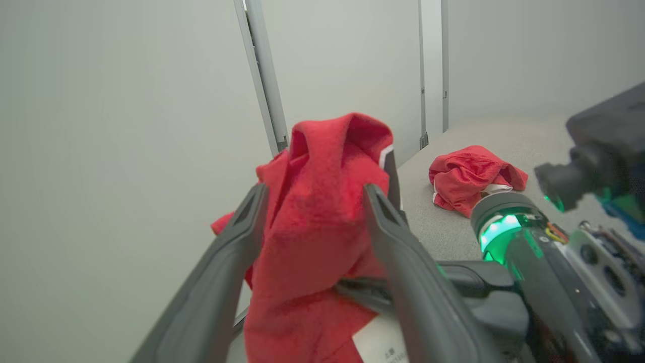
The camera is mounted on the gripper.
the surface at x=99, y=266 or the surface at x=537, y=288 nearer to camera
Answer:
The surface at x=537, y=288, by the look of it.
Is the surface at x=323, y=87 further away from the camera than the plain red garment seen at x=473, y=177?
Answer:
yes
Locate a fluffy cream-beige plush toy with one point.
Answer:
I can't find the fluffy cream-beige plush toy in this picture.
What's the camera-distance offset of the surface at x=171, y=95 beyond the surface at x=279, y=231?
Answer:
Looks like 396 mm.
